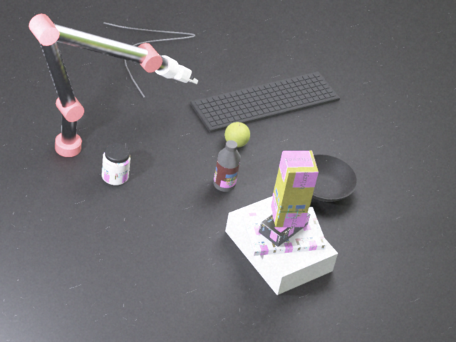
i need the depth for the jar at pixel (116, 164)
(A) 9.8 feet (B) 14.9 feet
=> (A) 9.8 feet
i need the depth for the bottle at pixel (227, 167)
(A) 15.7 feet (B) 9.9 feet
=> (B) 9.9 feet
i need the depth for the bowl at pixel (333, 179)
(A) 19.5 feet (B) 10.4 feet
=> (B) 10.4 feet
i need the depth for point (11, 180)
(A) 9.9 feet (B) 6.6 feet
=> (A) 9.9 feet
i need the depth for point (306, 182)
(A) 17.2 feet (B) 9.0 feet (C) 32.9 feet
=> (B) 9.0 feet
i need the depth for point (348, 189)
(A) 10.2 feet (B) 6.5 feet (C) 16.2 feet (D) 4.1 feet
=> (A) 10.2 feet
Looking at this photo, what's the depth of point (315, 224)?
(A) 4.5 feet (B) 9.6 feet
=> (B) 9.6 feet
